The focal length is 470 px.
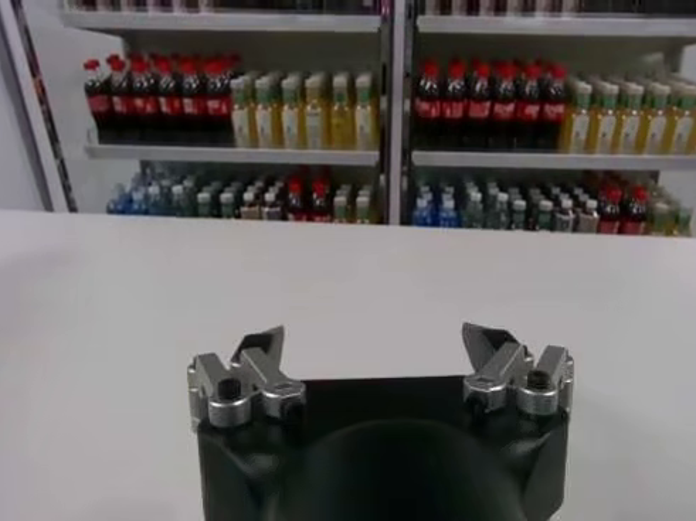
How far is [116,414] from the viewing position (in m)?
0.316

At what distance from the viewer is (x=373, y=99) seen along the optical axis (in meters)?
1.361

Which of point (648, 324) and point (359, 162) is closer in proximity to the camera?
point (648, 324)

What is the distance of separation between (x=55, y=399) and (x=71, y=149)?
4.411 ft

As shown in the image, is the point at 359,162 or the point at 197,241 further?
the point at 359,162

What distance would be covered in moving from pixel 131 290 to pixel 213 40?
4.607 feet

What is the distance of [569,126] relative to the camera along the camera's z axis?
1313 millimetres

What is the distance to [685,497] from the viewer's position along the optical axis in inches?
9.47

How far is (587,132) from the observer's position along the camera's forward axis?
1314 millimetres

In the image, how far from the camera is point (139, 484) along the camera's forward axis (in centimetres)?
26.6

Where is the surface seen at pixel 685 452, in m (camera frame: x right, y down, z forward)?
(0.207, 0.118, 0.267)

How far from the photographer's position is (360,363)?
1.172 ft

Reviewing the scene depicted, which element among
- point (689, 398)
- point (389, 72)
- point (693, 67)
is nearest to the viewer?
point (689, 398)

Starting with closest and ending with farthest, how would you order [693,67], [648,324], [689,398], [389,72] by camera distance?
1. [689,398]
2. [648,324]
3. [389,72]
4. [693,67]

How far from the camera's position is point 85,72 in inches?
58.45

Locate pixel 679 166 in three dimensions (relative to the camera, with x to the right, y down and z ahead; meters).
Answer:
(0.975, -0.277, 1.298)

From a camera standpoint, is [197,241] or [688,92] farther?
[688,92]

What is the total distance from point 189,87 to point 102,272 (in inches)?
40.98

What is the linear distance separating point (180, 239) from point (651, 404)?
1.661 ft

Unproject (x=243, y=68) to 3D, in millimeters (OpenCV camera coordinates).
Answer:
(-354, -655, 1633)

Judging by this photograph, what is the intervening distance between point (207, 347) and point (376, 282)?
0.571 feet

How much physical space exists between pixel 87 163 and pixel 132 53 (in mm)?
460

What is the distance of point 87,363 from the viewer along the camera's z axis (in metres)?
0.368
